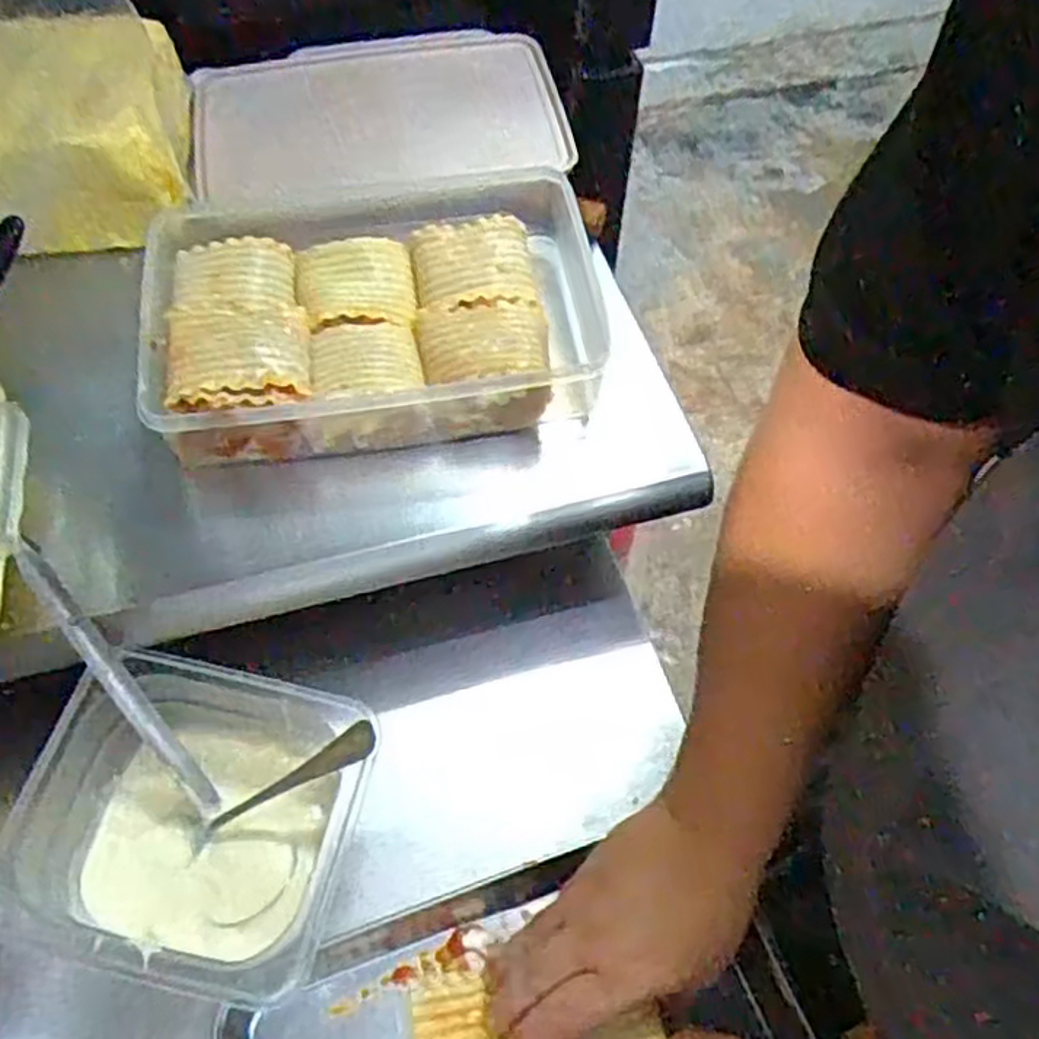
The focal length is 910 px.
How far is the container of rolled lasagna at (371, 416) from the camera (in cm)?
62.4
